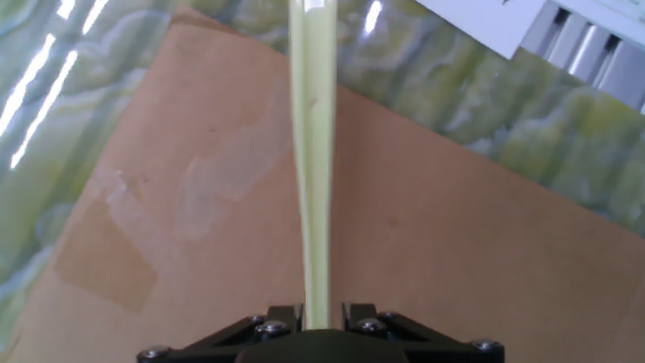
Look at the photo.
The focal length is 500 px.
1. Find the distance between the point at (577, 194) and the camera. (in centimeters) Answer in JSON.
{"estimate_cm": 33.6}
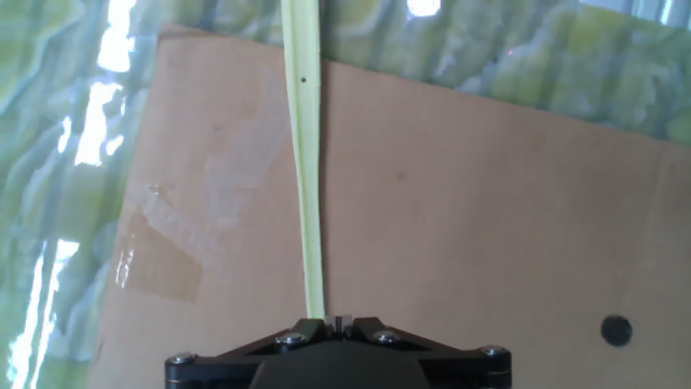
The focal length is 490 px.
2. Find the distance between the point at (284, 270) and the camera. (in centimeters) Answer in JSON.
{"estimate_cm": 33.5}
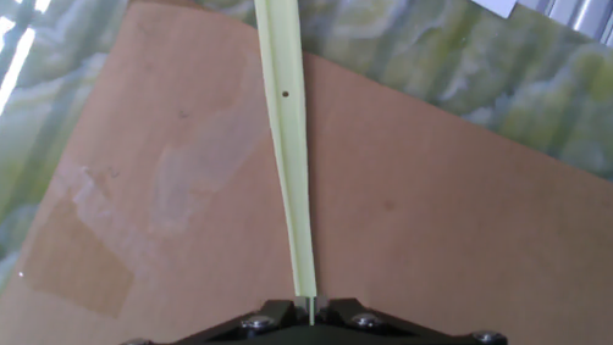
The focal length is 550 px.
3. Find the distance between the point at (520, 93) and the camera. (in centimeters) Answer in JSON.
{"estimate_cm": 32.7}
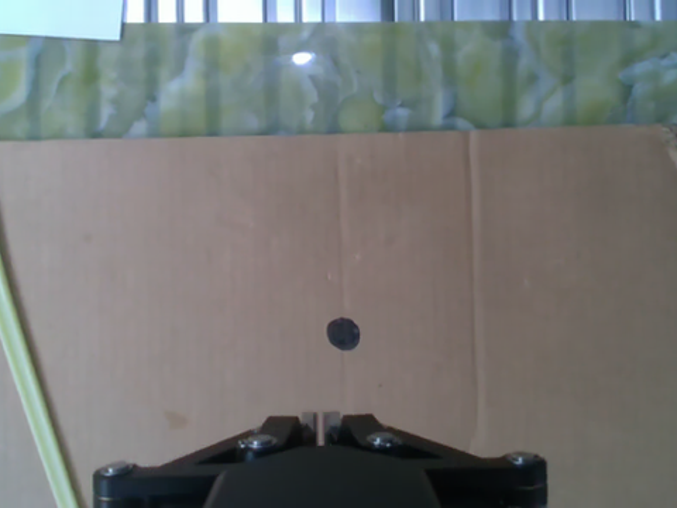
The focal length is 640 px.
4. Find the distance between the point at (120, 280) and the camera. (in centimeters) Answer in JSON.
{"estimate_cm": 41.5}
